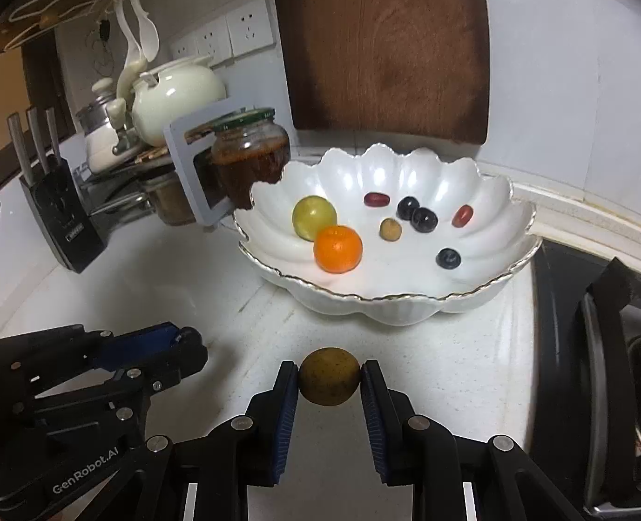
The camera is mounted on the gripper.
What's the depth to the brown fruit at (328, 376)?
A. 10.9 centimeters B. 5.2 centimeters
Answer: A.
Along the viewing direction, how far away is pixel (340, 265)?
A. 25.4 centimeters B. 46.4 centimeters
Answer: A.
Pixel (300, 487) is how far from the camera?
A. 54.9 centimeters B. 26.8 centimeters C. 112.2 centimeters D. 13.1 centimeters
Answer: D.
